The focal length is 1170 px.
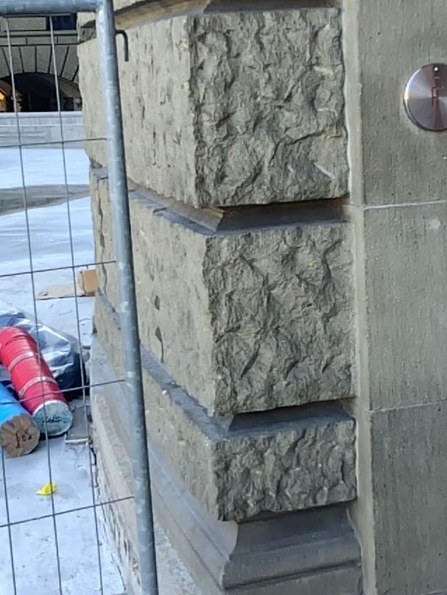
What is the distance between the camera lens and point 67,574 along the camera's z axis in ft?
14.2

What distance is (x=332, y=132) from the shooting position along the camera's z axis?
2.77 meters

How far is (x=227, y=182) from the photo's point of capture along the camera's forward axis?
273 cm

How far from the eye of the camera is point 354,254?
2788 mm

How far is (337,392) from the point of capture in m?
2.87

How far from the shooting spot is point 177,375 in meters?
2.89

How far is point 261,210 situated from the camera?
277 cm
